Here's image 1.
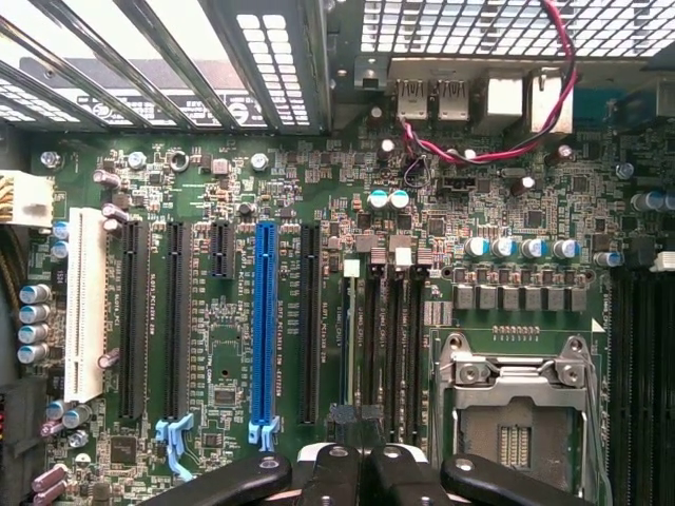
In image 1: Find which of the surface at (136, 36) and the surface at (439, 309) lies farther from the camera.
the surface at (439, 309)

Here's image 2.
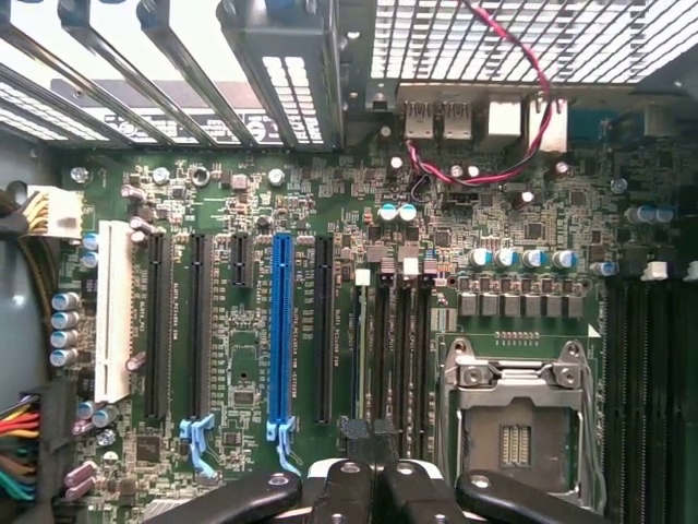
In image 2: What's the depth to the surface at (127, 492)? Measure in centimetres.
21.2 cm

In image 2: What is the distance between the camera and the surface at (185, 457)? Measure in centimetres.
21.3 cm

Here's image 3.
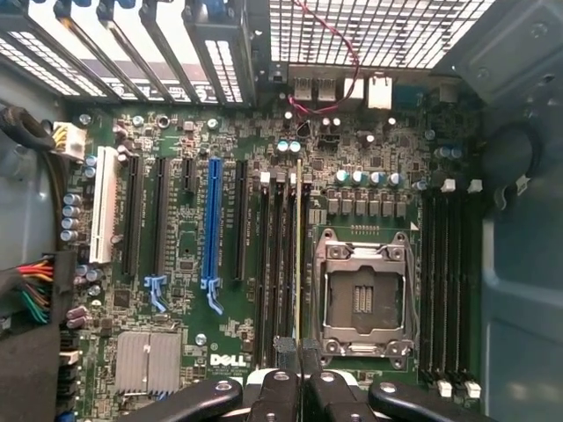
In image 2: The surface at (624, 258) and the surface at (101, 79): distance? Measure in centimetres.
23.4 cm

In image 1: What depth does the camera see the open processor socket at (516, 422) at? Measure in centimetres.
18.9 cm

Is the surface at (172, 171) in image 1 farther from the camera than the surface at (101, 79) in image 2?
yes

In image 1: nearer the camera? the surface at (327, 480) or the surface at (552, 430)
the surface at (327, 480)

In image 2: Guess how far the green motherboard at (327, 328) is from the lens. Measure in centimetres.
20.8 cm

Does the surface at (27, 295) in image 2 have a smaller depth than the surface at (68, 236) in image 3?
yes

